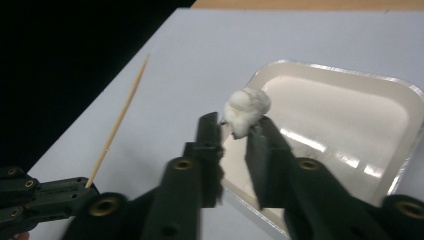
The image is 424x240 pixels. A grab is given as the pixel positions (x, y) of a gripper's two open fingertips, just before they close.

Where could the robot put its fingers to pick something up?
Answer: [[101, 148], [122, 138]]

